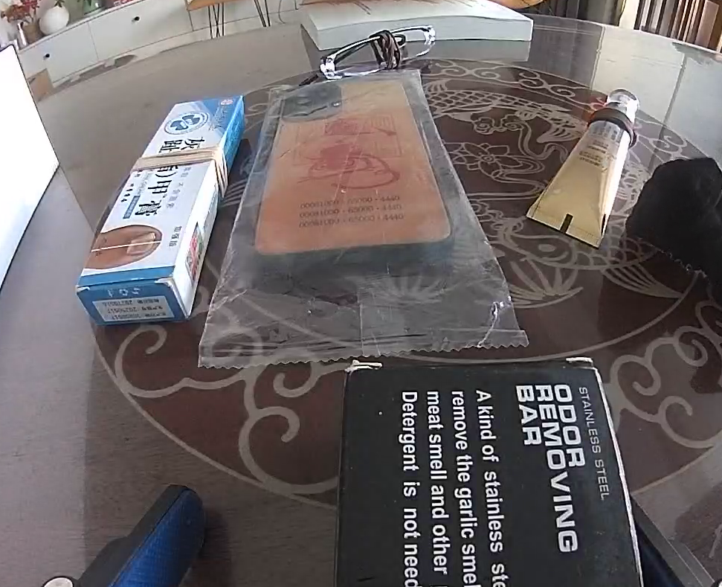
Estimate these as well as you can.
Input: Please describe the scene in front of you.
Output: I'm looking at a dark tabletop with a decorative pattern of swirls and fish. On it are a black box with white lettering, a phone case in a clear bag, a blue and white box with a rubber band around it, a gold tube, a pair of glasses and a dark object at the right. A white cabinet stands in the background.
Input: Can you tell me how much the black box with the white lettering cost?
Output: No, I can't tell what it cost from the photo.
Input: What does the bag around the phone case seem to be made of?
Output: It seems to be made of clear plastic.
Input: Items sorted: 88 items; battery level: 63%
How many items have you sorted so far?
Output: 88 items.
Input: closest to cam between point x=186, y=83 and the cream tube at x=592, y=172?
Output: the cream tube at x=592, y=172
